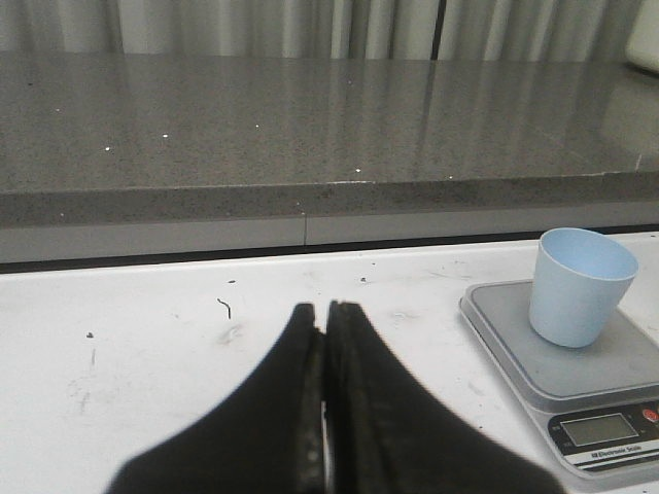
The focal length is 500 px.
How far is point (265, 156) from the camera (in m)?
0.620
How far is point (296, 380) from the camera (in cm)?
8.3
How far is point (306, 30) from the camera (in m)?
1.115
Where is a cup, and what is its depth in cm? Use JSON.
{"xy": [566, 297], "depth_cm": 40.4}
